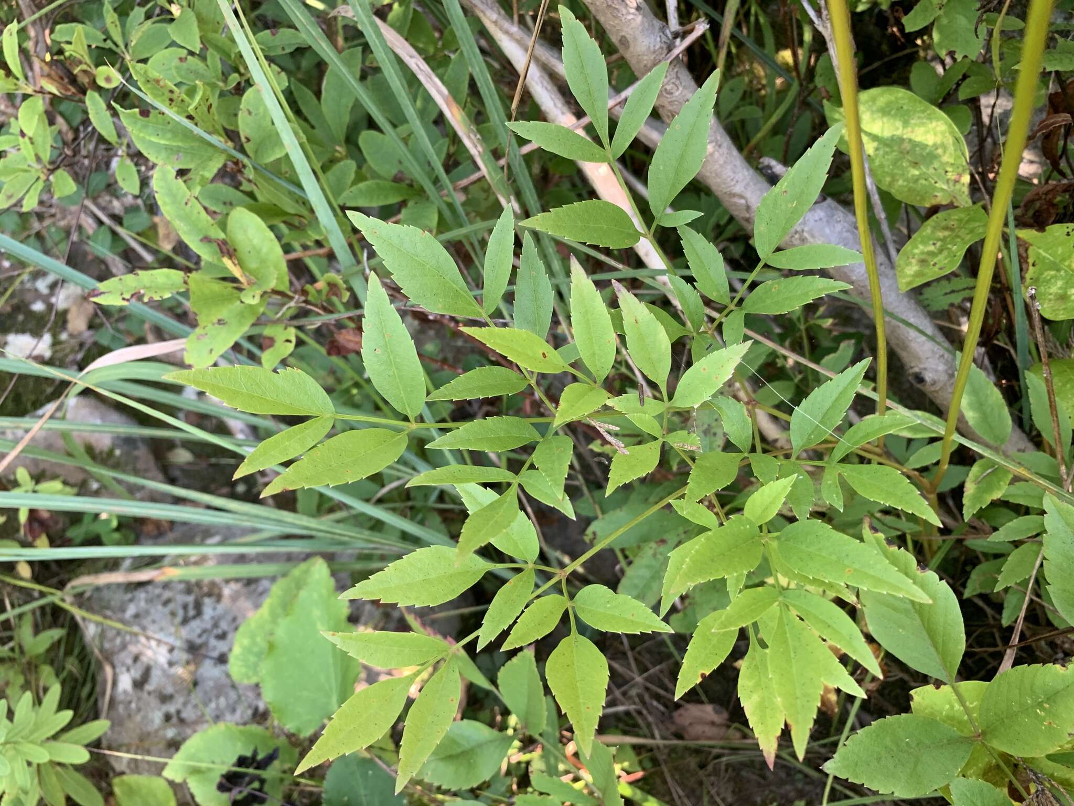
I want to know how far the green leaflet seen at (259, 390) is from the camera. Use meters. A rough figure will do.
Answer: Approximately 0.31 m
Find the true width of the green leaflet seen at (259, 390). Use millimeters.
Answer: Approximately 16 mm
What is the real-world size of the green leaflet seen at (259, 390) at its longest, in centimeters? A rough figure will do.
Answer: Approximately 6 cm
